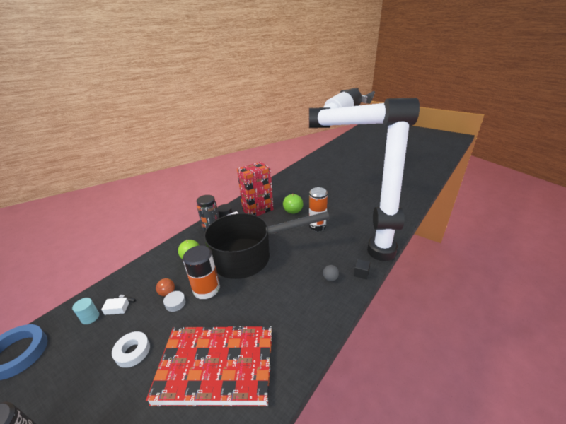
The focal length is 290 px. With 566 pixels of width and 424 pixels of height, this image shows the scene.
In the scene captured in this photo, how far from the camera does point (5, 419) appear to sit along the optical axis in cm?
39.4

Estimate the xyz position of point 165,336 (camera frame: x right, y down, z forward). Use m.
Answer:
(-0.255, 0.271, 0.638)

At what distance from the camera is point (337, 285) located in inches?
29.09

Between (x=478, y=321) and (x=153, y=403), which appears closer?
(x=153, y=403)

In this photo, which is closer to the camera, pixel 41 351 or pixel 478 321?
pixel 41 351

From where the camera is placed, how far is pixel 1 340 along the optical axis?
0.621 meters

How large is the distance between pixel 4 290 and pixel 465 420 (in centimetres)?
248.1

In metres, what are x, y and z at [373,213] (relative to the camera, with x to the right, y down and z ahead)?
(0.243, 0.005, 0.785)

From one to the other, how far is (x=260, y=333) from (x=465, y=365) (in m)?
1.163

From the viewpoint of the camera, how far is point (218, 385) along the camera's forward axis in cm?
52.9

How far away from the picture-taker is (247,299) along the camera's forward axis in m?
0.711

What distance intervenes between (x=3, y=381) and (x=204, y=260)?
1.438 feet

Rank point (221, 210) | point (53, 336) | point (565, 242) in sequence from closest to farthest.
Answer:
point (53, 336)
point (221, 210)
point (565, 242)

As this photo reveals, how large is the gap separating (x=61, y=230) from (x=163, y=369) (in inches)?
88.94

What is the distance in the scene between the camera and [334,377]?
49.94 inches

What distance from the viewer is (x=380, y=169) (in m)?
1.269

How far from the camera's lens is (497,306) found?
153.5 cm
